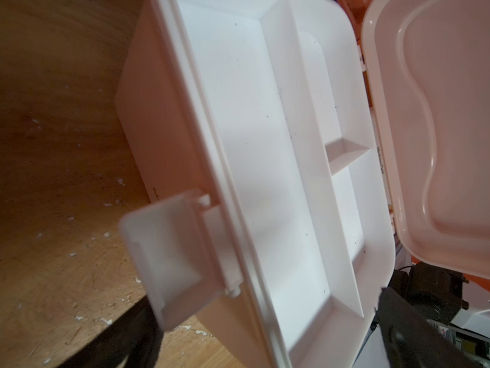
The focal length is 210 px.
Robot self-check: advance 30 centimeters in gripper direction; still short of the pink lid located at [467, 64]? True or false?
false
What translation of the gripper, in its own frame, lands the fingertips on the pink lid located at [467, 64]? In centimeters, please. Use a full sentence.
The TCP reaches the pink lid located at [467, 64] after a tool-frame translation of 13.8 centimeters to the right, 9.0 centimeters up and 10.4 centimeters forward.
